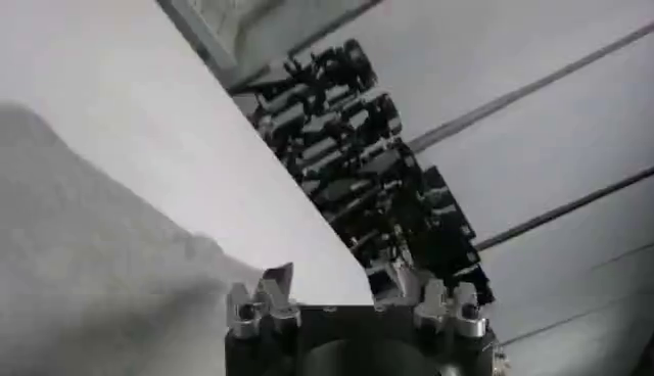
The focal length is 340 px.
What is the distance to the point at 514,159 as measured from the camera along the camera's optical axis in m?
2.169

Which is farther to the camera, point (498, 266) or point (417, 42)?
point (498, 266)

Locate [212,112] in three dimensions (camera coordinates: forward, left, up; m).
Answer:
(0.474, 0.163, 0.112)

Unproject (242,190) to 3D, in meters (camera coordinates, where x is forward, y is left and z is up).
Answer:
(0.449, 0.113, 0.002)

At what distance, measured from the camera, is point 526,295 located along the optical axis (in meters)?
3.166

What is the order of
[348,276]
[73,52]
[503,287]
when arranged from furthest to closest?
[503,287], [348,276], [73,52]

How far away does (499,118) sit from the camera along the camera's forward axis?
6.332 feet

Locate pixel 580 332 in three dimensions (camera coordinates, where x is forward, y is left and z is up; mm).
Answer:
(3179, -2405, -1332)

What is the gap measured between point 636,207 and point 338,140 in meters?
2.751

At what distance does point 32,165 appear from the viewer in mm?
202

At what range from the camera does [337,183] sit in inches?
63.20

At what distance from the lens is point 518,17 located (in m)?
1.570

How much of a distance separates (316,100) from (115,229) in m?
0.916

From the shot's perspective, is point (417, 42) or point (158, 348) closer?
point (158, 348)

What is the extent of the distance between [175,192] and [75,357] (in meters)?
0.164

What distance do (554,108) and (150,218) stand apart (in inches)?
90.19

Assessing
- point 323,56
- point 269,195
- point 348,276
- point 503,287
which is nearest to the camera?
point 269,195

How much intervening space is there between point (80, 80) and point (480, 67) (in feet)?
5.967

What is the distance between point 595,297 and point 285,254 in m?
3.678

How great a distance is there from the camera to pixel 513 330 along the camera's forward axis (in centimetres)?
319.4

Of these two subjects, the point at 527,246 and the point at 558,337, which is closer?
the point at 527,246

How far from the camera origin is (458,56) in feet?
5.379

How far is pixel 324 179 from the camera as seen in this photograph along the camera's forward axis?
4.749ft
